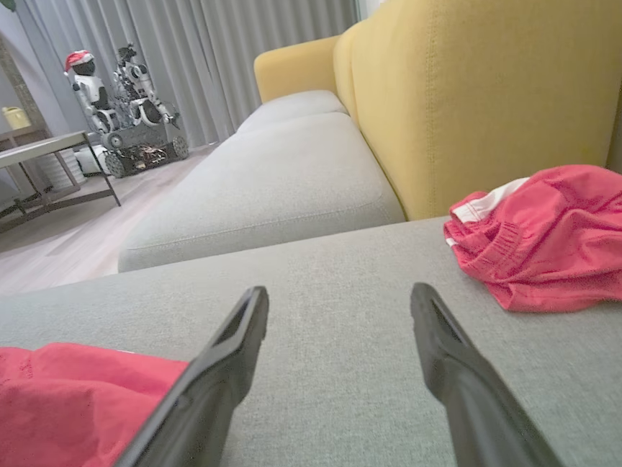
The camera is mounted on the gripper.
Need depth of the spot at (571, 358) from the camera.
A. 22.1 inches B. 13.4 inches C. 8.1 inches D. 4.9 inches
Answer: C. 8.1 inches
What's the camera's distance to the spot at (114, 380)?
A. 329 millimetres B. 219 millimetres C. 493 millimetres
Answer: B. 219 millimetres
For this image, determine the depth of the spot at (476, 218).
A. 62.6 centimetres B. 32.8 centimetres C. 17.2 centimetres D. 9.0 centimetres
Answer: B. 32.8 centimetres
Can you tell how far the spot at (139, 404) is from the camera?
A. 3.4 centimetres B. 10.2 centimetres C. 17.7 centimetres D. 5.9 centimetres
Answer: C. 17.7 centimetres
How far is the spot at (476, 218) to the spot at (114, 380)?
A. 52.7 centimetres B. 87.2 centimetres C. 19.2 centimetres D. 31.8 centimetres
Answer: D. 31.8 centimetres
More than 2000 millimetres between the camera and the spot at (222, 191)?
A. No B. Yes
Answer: A. No
